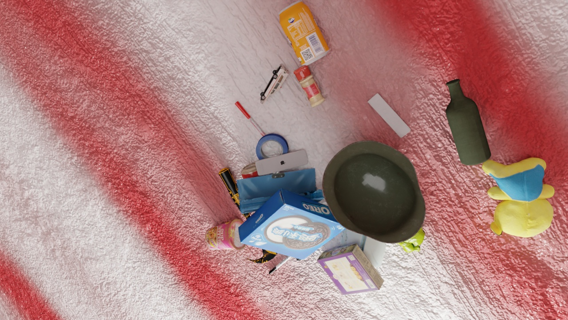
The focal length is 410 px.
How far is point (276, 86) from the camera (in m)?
1.073
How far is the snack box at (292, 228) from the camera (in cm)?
112.0
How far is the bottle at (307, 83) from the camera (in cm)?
106.4
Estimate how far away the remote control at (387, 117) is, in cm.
105.0
